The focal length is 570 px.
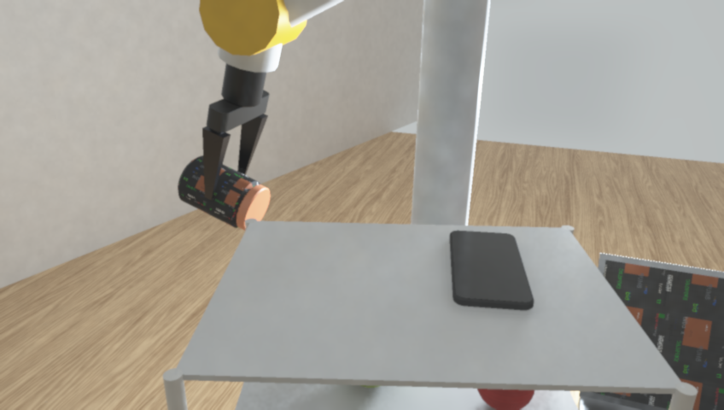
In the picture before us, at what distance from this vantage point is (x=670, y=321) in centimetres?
83.8

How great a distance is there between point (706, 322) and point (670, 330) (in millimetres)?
49

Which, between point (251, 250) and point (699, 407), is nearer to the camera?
point (251, 250)

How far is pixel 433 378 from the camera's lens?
16.44 inches

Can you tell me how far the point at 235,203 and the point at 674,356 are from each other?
0.68m

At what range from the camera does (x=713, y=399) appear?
0.82 metres

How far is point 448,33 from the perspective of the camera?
0.69m

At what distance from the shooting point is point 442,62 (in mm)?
706

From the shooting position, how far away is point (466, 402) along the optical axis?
62.9 centimetres

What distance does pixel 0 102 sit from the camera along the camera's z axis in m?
2.50

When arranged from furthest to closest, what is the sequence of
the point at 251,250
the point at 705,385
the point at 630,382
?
the point at 705,385 > the point at 251,250 > the point at 630,382

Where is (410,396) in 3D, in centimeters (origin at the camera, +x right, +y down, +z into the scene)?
(5.4, 21.4, 63.7)

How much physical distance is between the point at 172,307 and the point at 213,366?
2.26m

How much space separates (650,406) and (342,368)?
63.0cm

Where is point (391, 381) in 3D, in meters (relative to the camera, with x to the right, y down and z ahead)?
(0.021, 0.128, 0.415)

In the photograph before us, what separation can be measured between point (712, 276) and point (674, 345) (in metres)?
0.11

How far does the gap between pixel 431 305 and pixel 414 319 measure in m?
0.03

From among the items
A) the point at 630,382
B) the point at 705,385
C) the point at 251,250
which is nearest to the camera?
the point at 630,382

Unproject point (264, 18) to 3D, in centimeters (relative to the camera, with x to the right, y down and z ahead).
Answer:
(-11.8, -22.6, 69.1)

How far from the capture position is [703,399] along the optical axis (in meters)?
0.82

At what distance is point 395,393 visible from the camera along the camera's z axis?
642mm

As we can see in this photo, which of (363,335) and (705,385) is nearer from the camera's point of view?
(363,335)

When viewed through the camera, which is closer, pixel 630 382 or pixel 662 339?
pixel 630 382
